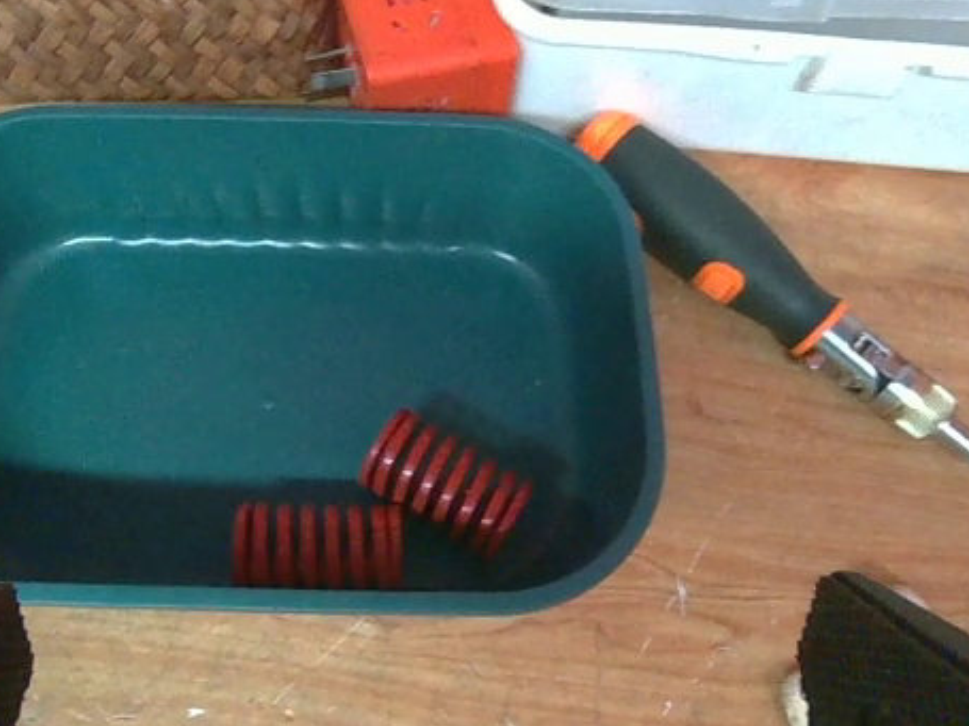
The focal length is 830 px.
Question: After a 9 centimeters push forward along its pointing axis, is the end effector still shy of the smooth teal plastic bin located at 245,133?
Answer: yes

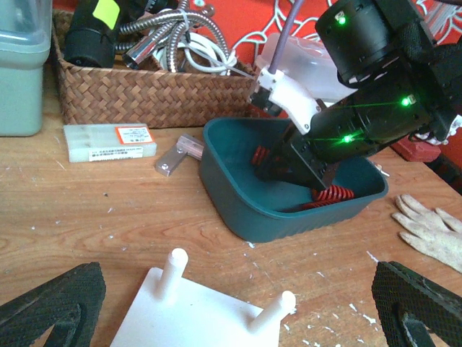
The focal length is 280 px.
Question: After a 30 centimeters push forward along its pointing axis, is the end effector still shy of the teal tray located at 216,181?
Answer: no

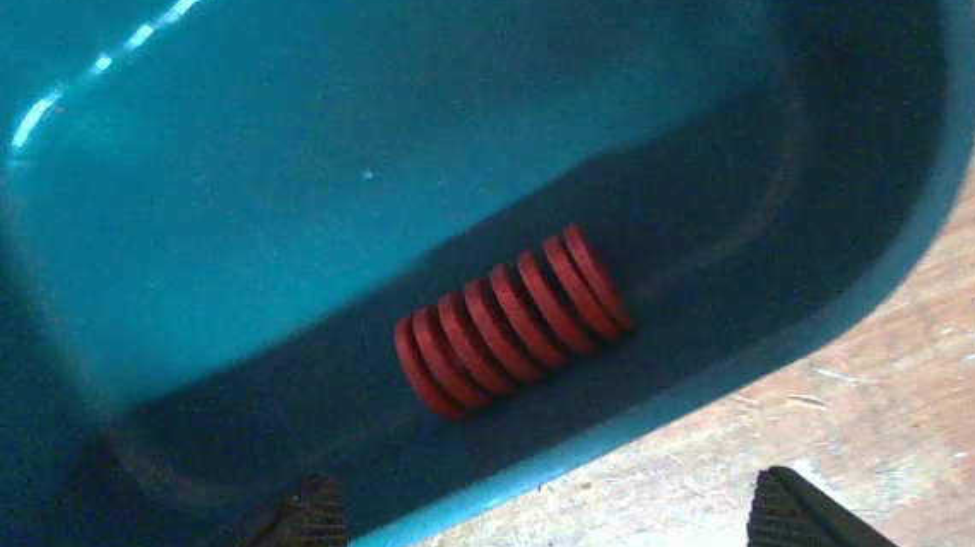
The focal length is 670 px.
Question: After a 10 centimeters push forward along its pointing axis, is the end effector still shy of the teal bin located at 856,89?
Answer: no

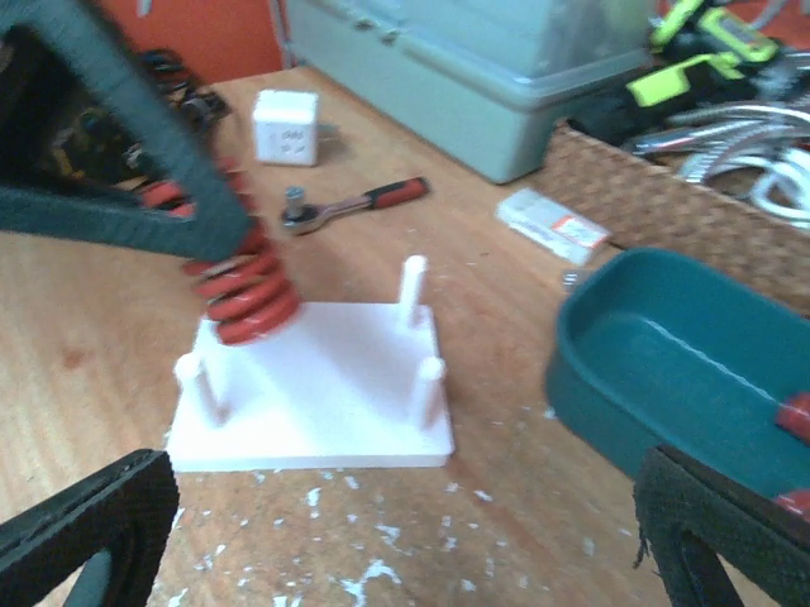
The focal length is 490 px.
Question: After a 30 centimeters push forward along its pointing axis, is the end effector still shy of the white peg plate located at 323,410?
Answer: no

